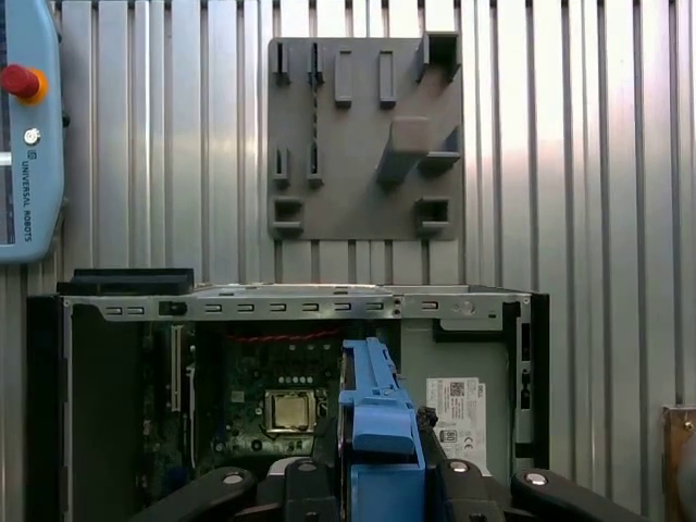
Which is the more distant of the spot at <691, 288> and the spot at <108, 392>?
spot at <691, 288>
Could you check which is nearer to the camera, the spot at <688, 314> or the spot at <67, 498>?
spot at <67, 498>
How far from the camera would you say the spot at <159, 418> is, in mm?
444
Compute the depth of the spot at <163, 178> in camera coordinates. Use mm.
463
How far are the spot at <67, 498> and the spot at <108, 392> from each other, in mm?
87
